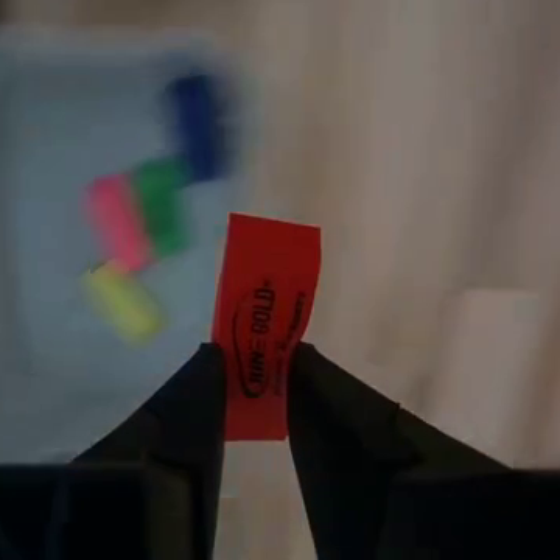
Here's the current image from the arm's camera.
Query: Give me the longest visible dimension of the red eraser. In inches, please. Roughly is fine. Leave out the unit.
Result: 2
